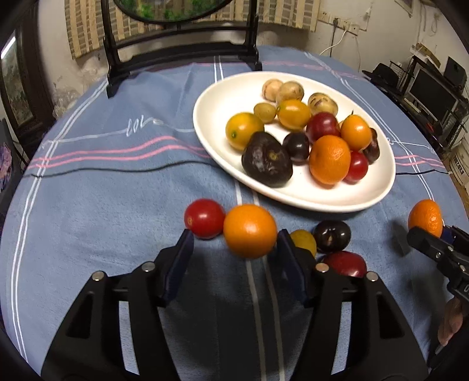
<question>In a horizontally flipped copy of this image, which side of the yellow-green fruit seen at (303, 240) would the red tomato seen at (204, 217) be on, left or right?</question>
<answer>right</answer>
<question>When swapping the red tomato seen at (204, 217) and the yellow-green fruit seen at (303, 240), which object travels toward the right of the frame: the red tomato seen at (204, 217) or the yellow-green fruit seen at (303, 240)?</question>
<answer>the red tomato</answer>
